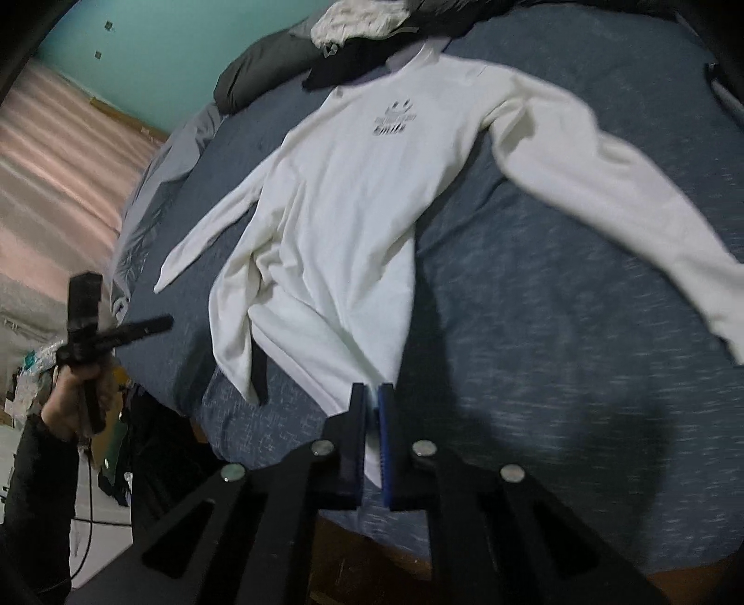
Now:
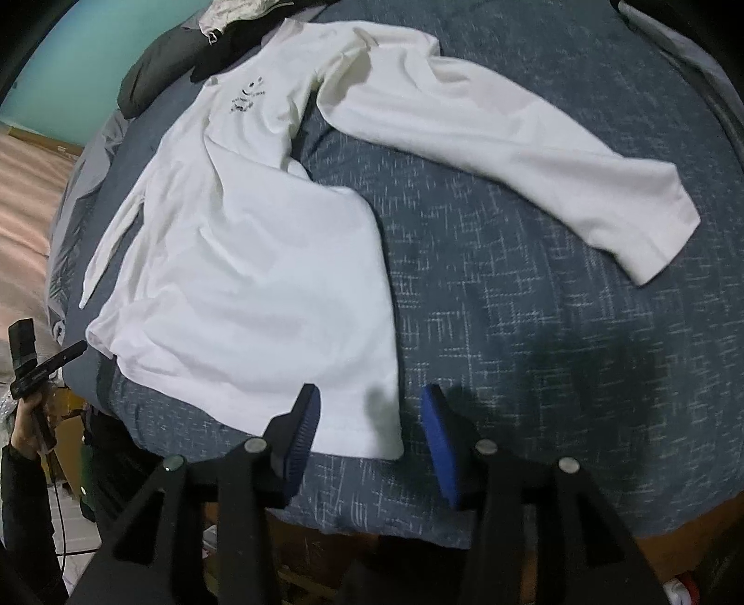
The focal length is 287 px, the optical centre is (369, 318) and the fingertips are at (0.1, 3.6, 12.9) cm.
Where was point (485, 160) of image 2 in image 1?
[658, 253]
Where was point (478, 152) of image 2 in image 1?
[654, 245]
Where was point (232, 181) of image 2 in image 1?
[383, 202]
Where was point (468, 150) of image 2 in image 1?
[646, 241]
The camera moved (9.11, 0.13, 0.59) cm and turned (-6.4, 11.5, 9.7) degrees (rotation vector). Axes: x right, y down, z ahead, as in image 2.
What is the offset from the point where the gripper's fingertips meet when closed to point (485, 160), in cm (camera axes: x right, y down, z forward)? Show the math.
Match in image 1: (658, 253)
Lens distortion: too large to triangulate
Estimated depth ≈ 13.8 cm
Right of the camera ≈ 6.7 cm
Down from the camera ≈ -9.2 cm
Offset = (right, down, depth) - fingertips = (6.7, -9.2, 13.8) - (0.1, 3.6, 12.9) = (6.6, -12.8, 0.9) cm
Between the fingers? no
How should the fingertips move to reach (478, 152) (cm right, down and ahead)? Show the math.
Match in image 1: (654, 245)
Lens distortion: too large to triangulate
Estimated depth ≈ 13.9 cm
Right of the camera ≈ 6.4 cm
Down from the camera ≈ -9.7 cm
Offset = (right, down, depth) - fingertips = (6.4, -9.7, 13.9) - (0.1, 3.6, 12.9) = (6.3, -13.3, 1.0) cm
Between the fingers? no
